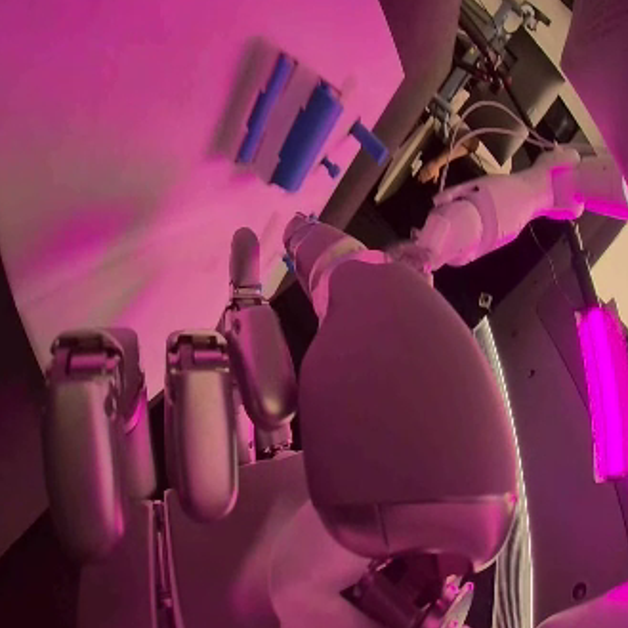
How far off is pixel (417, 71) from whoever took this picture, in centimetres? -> around 31.1 centimetres
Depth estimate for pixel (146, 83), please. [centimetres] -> around 6.6 centimetres
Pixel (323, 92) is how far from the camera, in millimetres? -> around 130 millimetres
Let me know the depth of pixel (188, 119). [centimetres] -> around 9.4 centimetres
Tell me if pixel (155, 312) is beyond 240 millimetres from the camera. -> no
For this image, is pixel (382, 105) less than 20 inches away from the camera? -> yes
